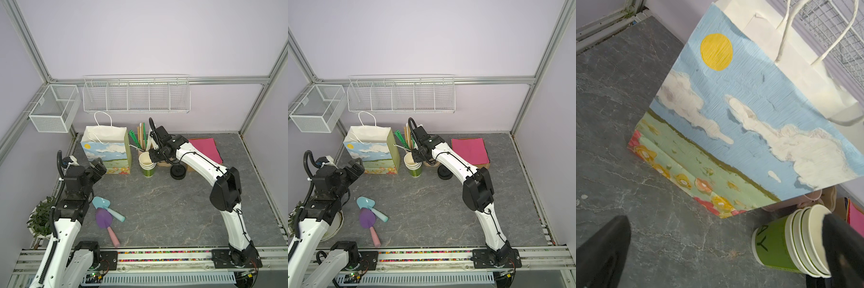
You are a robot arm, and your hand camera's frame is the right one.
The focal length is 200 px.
how far in front of the tool tip is the paper bag at (x=741, y=125), along the approach
Give it in centimetres.
Answer: 11.9
gripper has to go left to reach the paper bag at (x=741, y=125)?
Answer: no
